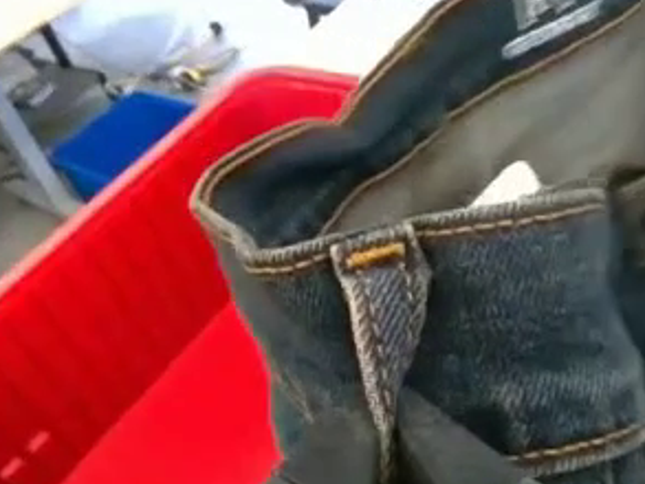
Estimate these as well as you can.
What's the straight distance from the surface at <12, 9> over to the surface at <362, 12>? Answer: Approx. 113.2 centimetres
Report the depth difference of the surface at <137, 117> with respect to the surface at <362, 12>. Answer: Approx. 101.4 centimetres
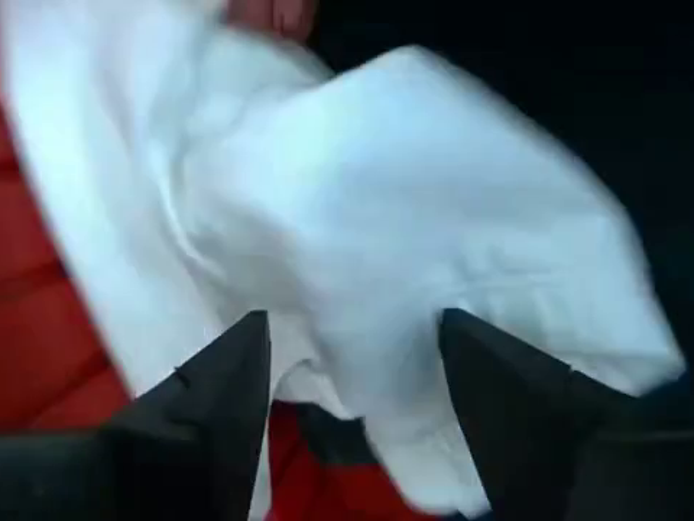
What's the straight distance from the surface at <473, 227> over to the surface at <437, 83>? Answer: Approx. 3.4 centimetres
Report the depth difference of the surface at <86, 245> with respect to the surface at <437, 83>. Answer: Approx. 3.2 centimetres
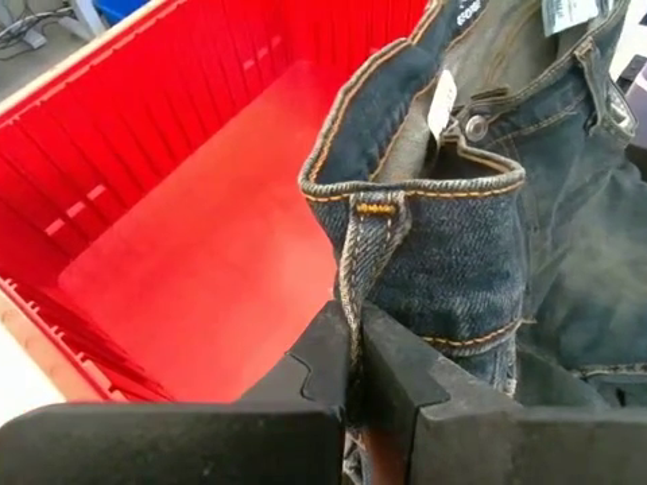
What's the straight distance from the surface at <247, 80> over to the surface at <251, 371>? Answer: Approx. 42.5 centimetres
